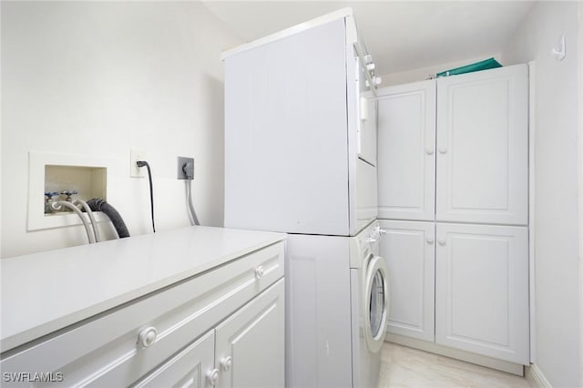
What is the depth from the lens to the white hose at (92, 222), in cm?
96.2
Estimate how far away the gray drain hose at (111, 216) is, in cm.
102.9
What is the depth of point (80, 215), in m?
0.934
